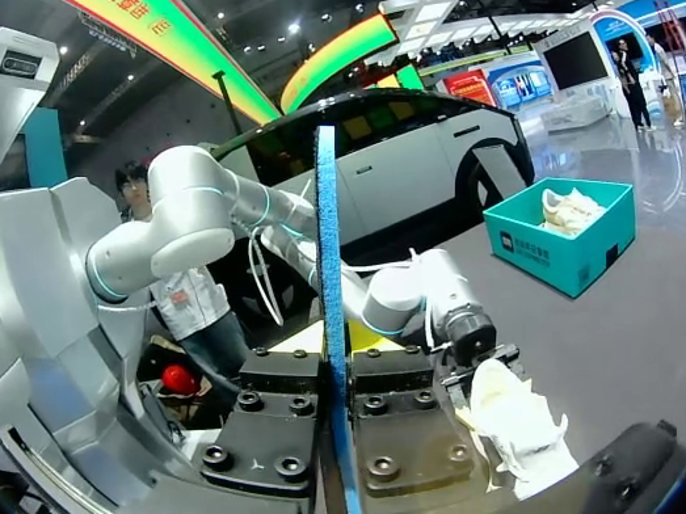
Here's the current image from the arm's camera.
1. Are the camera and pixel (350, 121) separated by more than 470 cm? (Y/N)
N
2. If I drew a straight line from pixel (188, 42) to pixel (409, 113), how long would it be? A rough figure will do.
approximately 461 cm
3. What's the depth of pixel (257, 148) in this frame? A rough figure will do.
approximately 251 cm
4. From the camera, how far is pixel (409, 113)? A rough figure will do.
approximately 246 cm
